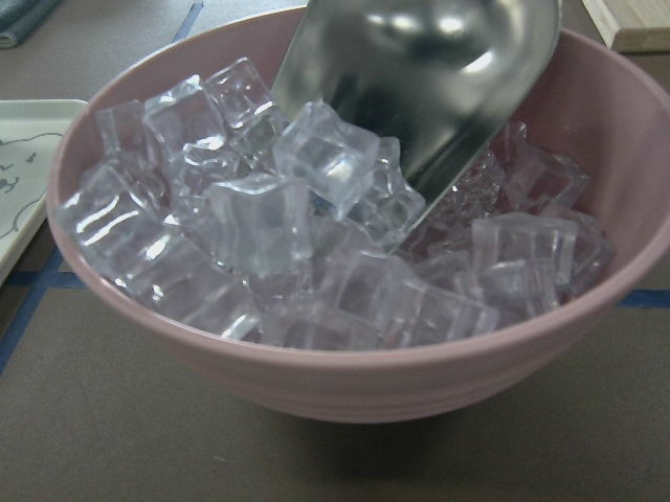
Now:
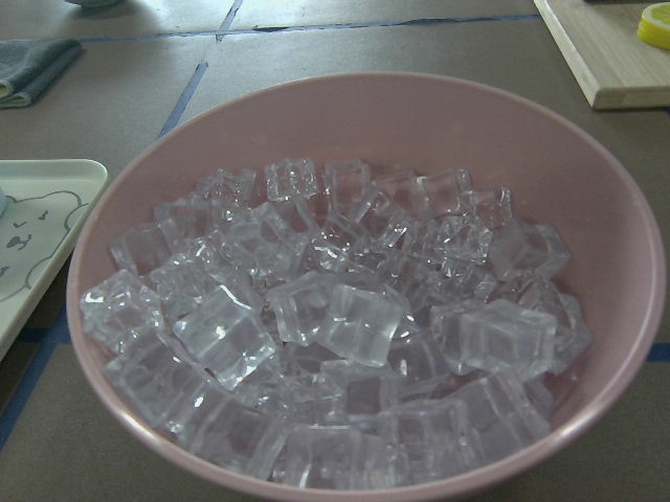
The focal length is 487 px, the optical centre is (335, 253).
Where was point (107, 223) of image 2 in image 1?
[93, 148]
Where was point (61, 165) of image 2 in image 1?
[49, 106]
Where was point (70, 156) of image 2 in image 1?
[59, 98]
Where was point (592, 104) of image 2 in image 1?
[610, 46]
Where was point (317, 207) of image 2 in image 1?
hidden
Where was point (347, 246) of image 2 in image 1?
moved
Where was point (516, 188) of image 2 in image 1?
[533, 122]
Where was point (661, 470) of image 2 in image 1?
out of view
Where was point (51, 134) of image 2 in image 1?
[39, 75]
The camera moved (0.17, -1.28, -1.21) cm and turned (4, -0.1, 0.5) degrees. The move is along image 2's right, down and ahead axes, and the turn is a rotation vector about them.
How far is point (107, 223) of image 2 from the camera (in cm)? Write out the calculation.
In image 1: (93, 148)
Lens distortion: small
With the camera's turn undone = (93, 148) rotated by (-4, 0.1, -0.5) degrees = (96, 185)
Parallax in y = 185 − 223 = -38 px
Pixels from centre = 185 − 253 = -68 px
Depth = (focal length × move down − pixels from centre × move ahead) / parallax = (487 × (-1.28) − (-68) × (-1.21)) / (-38) = (-623.36 − 82.28) / (-38) = -705.64 / (-38) = 18.6 cm
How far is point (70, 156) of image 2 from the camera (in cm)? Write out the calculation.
In image 1: (59, 98)
Lens distortion: small
With the camera's turn undone = (59, 98) rotated by (-4, 0.1, -0.5) degrees = (64, 137)
Parallax in y = 137 − 156 = -19 px
Pixels from centre = 137 − 253 = -116 px
Depth = (focal length × move down − pixels from centre × move ahead) / parallax = (487 × (-1.28) − (-116) × (-1.21)) / (-19) = (-623.36 − 140.36) / (-19) = -763.72 / (-19) = 40.2 cm
